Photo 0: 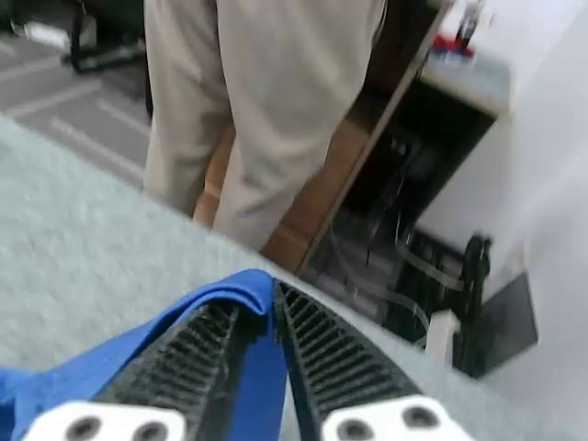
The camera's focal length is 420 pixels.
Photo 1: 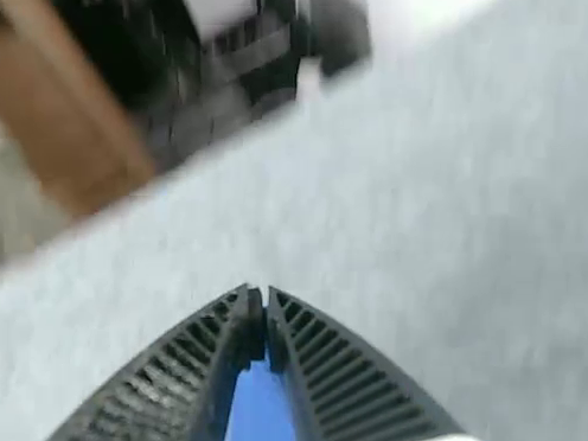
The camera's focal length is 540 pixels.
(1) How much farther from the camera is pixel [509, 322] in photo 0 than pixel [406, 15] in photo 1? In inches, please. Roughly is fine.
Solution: 6 inches
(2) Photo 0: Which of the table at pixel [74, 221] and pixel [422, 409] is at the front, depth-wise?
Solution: pixel [422, 409]
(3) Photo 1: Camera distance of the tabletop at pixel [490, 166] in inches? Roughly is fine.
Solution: 15 inches
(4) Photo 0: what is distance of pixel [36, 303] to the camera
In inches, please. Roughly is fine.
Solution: 14 inches
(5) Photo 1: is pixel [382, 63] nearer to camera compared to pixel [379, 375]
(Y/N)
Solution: N
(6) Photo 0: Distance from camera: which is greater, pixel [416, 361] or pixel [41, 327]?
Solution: pixel [416, 361]
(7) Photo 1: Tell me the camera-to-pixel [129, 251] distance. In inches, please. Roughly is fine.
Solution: 19 inches
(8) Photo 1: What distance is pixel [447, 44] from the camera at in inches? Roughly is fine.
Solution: 18 inches
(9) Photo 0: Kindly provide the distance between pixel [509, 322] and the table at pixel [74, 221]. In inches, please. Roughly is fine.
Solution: 35 inches
